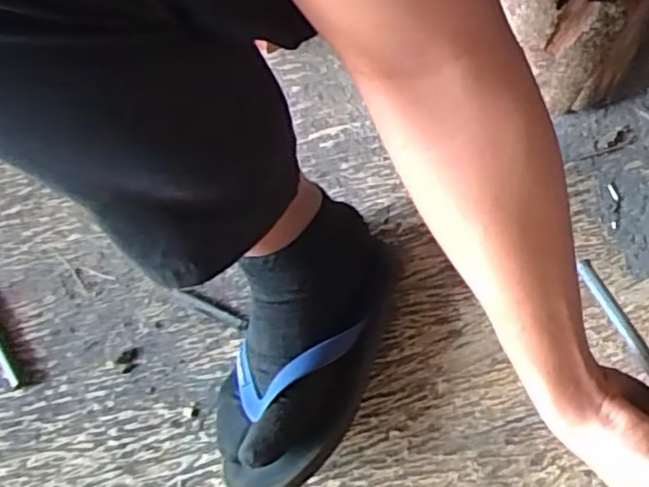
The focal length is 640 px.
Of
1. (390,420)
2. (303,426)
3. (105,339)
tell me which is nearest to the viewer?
(303,426)

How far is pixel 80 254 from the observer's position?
691 mm

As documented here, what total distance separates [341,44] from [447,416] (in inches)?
14.52

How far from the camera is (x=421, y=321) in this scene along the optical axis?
1.933 ft

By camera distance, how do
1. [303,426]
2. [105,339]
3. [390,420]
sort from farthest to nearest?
[105,339], [390,420], [303,426]

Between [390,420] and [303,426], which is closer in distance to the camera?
[303,426]

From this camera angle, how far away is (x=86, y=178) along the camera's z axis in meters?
0.347

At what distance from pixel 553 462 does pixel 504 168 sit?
32.1cm

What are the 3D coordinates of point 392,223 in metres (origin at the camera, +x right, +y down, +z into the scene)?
(0.071, -0.021, 0.628)

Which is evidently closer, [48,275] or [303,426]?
[303,426]

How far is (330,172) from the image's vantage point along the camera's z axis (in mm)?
664

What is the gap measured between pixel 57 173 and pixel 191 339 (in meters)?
0.317

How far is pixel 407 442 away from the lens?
55.6 centimetres

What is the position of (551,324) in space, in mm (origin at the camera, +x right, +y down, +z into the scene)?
(128, 46, 341)

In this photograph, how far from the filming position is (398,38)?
276 mm

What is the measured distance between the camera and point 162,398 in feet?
2.040

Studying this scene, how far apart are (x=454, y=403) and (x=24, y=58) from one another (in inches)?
16.50

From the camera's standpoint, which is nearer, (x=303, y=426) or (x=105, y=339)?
(x=303, y=426)

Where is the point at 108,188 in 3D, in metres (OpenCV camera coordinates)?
(-0.103, -0.029, 0.360)

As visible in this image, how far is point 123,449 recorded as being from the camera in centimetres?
61.6

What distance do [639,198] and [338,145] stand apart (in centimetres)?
31.2

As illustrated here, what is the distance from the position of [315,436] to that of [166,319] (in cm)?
20.2

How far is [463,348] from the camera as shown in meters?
0.571
